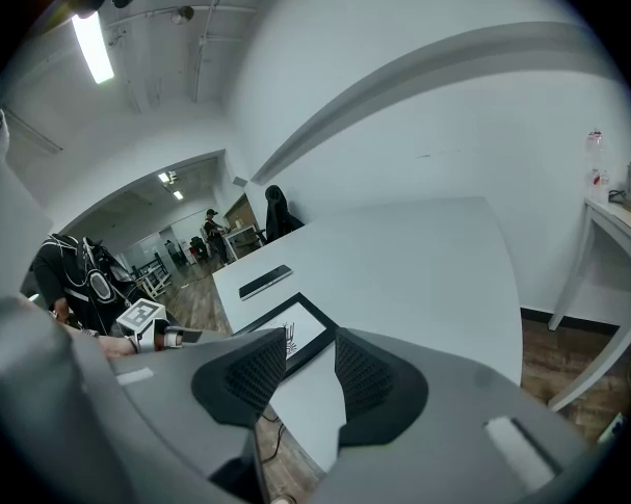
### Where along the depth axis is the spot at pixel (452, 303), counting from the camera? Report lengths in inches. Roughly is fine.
Around 7 inches.

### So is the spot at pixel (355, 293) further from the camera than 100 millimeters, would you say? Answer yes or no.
Yes.

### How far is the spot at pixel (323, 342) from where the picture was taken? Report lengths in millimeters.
Around 216 millimeters.

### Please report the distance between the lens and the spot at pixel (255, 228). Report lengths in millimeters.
Around 3730 millimeters.

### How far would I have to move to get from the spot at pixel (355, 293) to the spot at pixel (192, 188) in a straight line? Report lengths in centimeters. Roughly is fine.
Around 685 centimeters.

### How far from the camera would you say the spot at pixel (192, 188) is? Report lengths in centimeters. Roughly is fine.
Around 472 centimeters.

